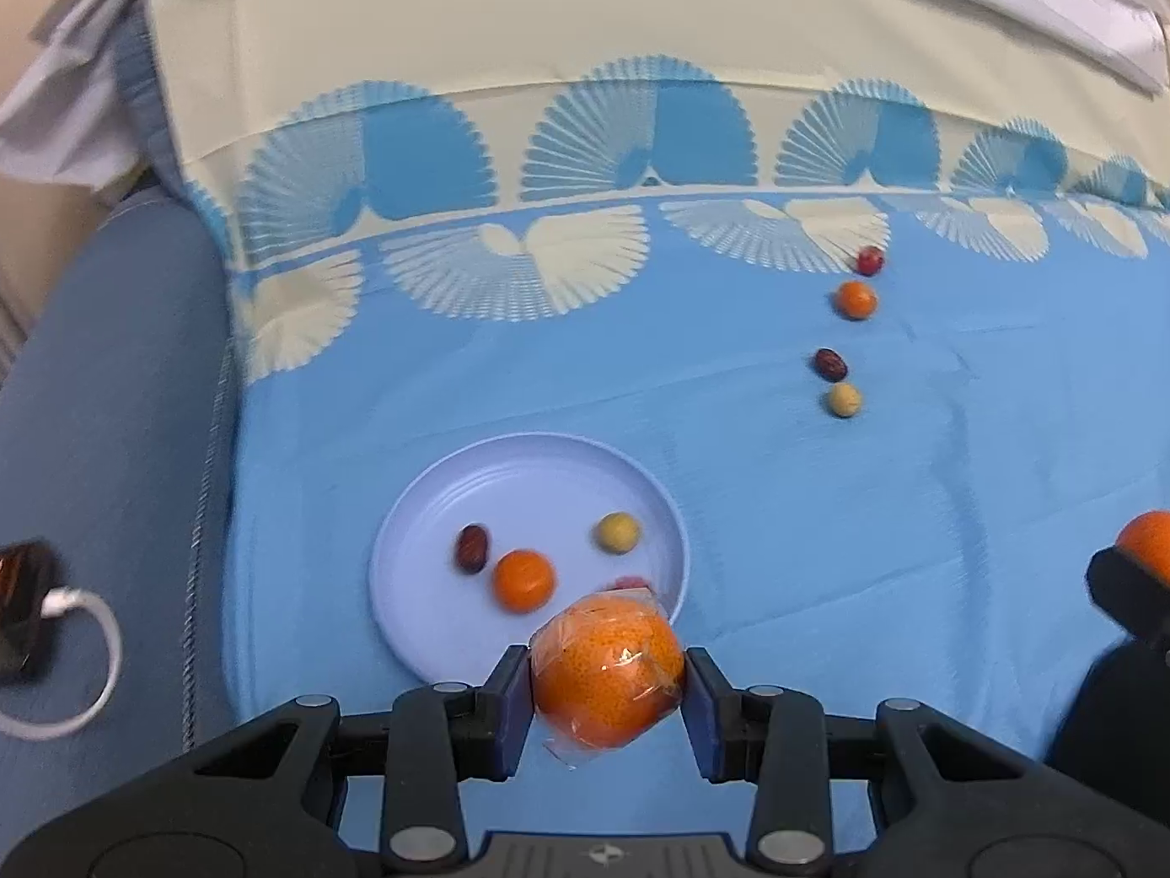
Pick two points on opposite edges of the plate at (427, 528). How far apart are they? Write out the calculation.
Actual span ≈ 20.2 cm
Edge pixels: (370, 599), (669, 497)
Span in pixels = √((669 − 370)² + (599 − 497)²) = 316 px
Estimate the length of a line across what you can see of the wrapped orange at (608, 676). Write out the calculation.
Actual span ≈ 3.4 cm
Edge pixels: (580, 598), (632, 740)
Span in pixels = √((632 − 580)² + (740 − 598)²) = 151 px
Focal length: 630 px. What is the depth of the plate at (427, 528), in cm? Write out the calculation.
Distance = focal length × actual span / span in pixels = 630 × 20.2 / 316 = 40.3 cm
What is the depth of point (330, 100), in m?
0.46
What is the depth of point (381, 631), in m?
0.37
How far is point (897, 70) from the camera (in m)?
0.58
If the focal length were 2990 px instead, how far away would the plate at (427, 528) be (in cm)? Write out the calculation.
Distance = focal length × actual span / span in pixels = 2990 × 20.2 / 316 = 191.1 cm
